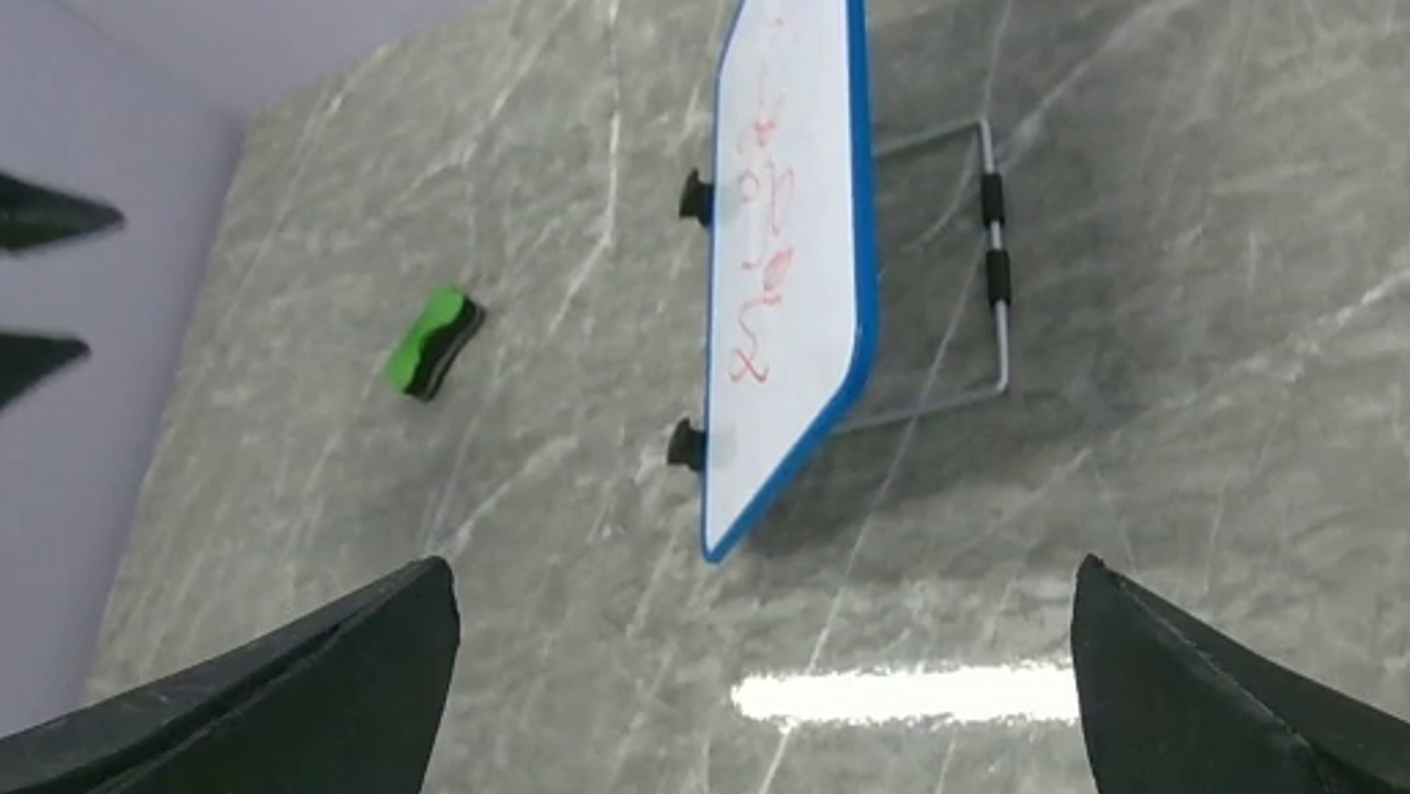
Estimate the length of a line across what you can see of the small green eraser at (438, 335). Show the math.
Real span ≈ 7.0 cm
Opposite edges: (403, 389), (465, 296)
Apparent span = √((465 - 403)² + (389 - 296)²) = 112 px
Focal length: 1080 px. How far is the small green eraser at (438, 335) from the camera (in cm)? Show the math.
Depth = focal length · real span / apparent span = 1080 · 7.0 / 112 = 67.5 cm
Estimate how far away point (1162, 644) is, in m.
0.11
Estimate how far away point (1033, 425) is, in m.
0.46
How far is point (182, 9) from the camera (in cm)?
87.8
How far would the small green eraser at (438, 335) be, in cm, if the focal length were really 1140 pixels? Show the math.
Depth = focal length · real span / apparent span = 1140 · 7.0 / 112 = 71.2 cm
